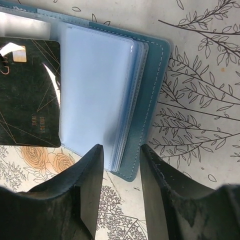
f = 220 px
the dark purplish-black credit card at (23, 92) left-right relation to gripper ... Left
